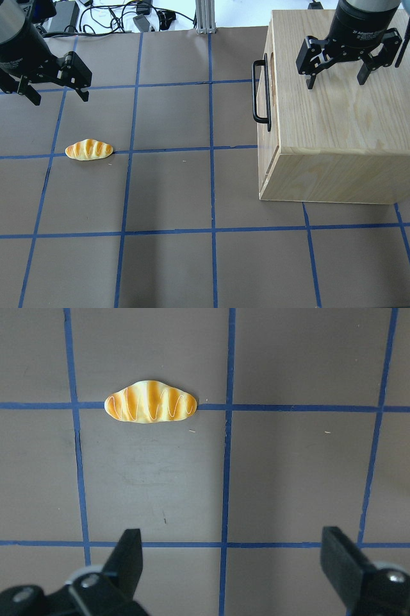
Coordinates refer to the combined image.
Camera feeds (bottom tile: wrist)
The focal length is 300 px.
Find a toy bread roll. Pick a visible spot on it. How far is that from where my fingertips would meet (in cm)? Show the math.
Where the fingertips would meet: at (231, 533), depth ≈ 15.9 cm
Toy bread roll: at (151, 402), depth ≈ 43.1 cm
Ahead = object depth - fingertip depth = 43.1 - 15.9 = 27.2 cm
Right of the fingertips ≈ -9.6 cm
Down from the fingertips ≈ -12.3 cm
Total distance = sqrt(ahead^2 + right^2 + down^2) = sqrt(27.2^2 + (-9.6)^2 + (-12.3)^2) = 31.4 cm
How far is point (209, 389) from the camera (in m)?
0.46
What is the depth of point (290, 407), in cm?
47.0
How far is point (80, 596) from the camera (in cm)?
9.1
